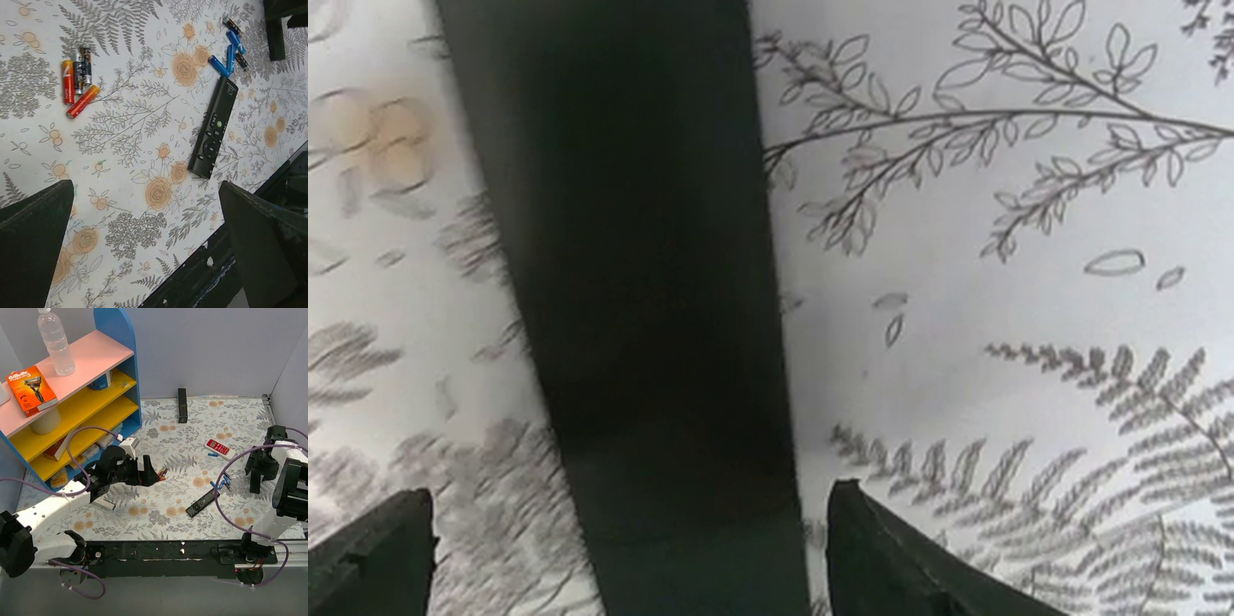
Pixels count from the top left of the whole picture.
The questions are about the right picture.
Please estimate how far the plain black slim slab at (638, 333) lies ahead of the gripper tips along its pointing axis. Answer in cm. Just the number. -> 1.5
